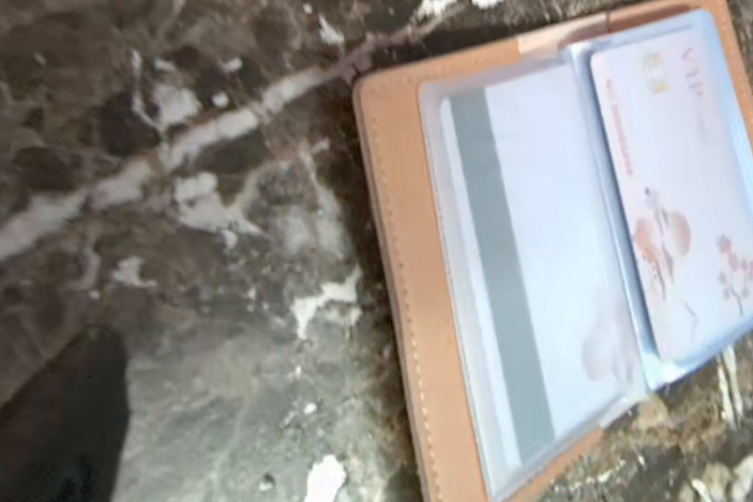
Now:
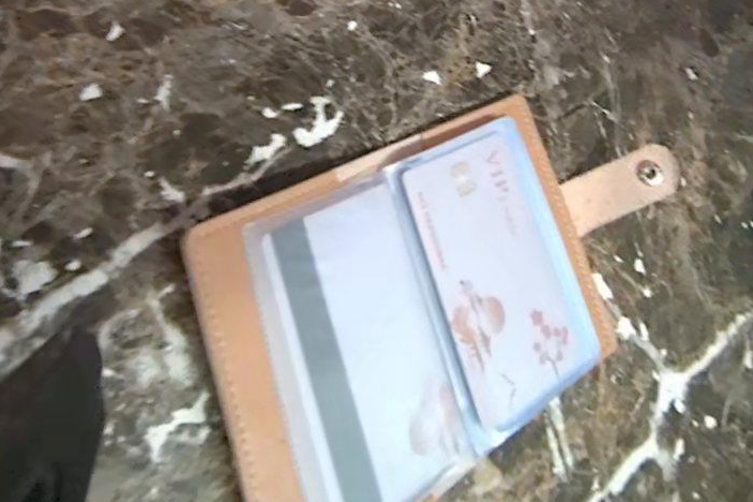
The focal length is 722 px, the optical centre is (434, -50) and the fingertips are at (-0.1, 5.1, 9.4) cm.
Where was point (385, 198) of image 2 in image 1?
[570, 81]
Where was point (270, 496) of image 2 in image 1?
[435, 396]
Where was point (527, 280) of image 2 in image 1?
[717, 201]
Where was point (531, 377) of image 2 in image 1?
[714, 310]
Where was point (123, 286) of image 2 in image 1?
[274, 134]
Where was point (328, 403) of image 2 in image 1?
[500, 303]
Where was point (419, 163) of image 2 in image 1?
[609, 46]
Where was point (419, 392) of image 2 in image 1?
[595, 308]
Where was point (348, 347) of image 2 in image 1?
[524, 242]
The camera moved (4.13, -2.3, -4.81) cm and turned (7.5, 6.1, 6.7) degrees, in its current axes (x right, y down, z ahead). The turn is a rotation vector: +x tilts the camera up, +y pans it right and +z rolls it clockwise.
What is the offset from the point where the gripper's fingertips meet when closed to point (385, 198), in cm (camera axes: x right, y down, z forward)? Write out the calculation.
Match in image 1: (570, 81)
Lens distortion: small
Corrected for the turn = (570, 81) rotated by (-7.5, -6.1, -6.7) degrees = (515, 166)
Disparity in x = 515 − 385 = 130 px
Pixels from centre = 515 − 434 = 81 px
Depth = (focal length × move right − pixels from centre × move ahead) / disparity = (722 × 4.13 − 81 × (-4.81)) / 130 = (2981.86 − (-389.61)) / 130 = 3371.47 / 130 = 25.9 cm
Right of the camera ≈ -1.8 cm
Down from the camera ≈ 8.3 cm
From the fingertips = (right, down, depth) − fingertips = (-1.8, 8.3, 25.9) − (-0.1, 5.1, 9.4) = (-1.7, 3.2, 16.5) cm
Is that point where the fingertips would close? no
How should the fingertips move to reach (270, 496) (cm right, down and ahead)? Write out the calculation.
Match in image 1: (435, 396)
Lens distortion: small
Corrected for the turn = (435, 396) rotated by (-7.5, -6.1, -6.7) degrees = (418, 541)
Disparity in x = 418 − 270 = 148 px
Pixels from centre = 418 − 434 = -16 px
Depth = (focal length × move right − pixels from centre × move ahead) / disparity = (722 × 4.13 − (-16) × (-4.81)) / 148 = (2981.86 − 76.96) / 148 = 2904.9 / 148 = 19.6 cm
Right of the camera ≈ -4.4 cm
Down from the camera ≈ 13.9 cm
From the fingertips = (right, down, depth) − fingertips = (-4.4, 13.9, 19.6) − (-0.1, 5.1, 9.4) = (-4.3, 8.8, 10.2) cm
Is that point where the fingertips would close? no
